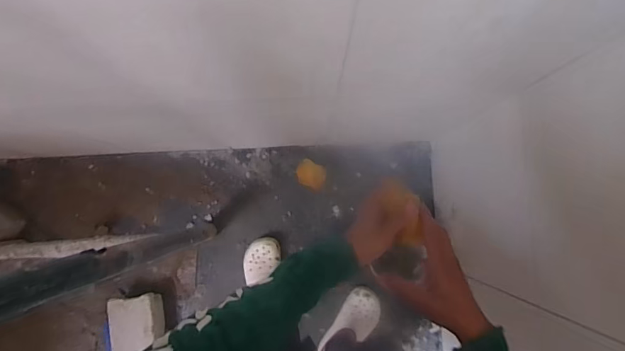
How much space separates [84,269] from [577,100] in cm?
73.2

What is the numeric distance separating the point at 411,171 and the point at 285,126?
0.464 metres

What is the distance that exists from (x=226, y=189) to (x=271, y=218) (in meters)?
0.176

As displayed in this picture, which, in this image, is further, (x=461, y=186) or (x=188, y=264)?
(x=188, y=264)

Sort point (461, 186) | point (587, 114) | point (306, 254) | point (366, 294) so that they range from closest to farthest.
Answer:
point (306, 254) < point (587, 114) < point (461, 186) < point (366, 294)

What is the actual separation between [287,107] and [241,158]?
364 mm

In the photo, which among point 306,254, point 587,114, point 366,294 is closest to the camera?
point 306,254

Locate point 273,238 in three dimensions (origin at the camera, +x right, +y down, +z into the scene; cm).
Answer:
(-12.5, 20.0, 140.0)

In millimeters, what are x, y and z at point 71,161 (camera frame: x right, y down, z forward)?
(-787, -45, 1434)

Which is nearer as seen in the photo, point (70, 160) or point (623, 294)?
point (623, 294)

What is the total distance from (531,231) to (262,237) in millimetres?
818

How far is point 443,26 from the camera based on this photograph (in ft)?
3.956

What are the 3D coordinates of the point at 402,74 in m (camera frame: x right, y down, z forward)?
(0.268, -0.300, 1.305)

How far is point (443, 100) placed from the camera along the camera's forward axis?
1.299m

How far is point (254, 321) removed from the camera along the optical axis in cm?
49.6

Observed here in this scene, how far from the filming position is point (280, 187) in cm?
142.9

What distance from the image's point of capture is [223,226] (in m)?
1.429

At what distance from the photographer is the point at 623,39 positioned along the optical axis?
1.836ft

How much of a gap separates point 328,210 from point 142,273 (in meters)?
0.635

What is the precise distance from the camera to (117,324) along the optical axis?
131.8cm

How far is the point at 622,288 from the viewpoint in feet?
1.939

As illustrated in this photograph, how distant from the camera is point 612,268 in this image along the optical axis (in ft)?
1.990
